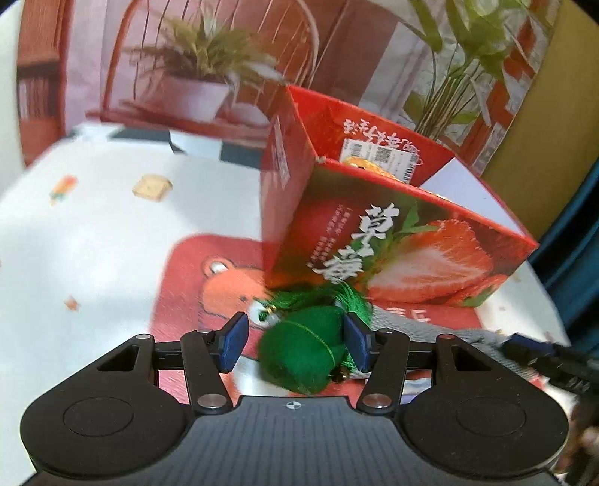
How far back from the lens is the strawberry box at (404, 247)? About 21.8cm
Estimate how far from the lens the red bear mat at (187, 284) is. About 22.1cm
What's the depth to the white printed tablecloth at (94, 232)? About 21.8cm
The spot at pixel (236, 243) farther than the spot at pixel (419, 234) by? About 6.3cm
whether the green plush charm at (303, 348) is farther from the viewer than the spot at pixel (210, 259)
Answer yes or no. No
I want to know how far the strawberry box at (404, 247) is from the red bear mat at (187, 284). About 18.3cm
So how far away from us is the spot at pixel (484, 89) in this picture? About 44.7cm
